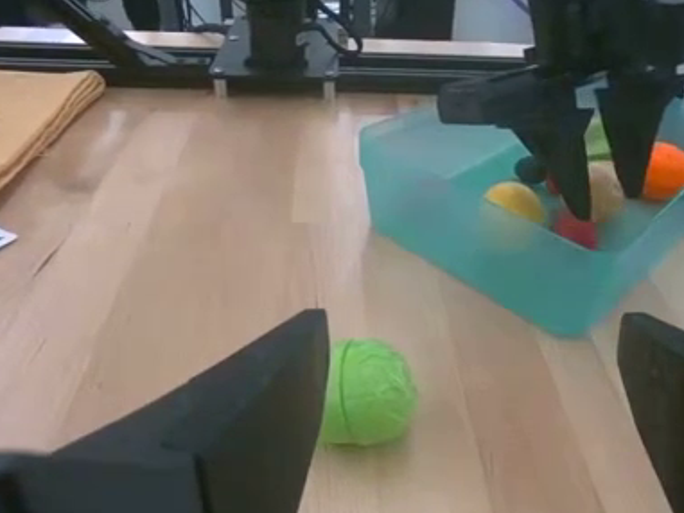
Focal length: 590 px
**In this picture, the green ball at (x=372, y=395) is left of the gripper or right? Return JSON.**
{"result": "left"}

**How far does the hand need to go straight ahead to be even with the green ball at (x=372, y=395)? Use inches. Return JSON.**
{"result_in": 4.6}

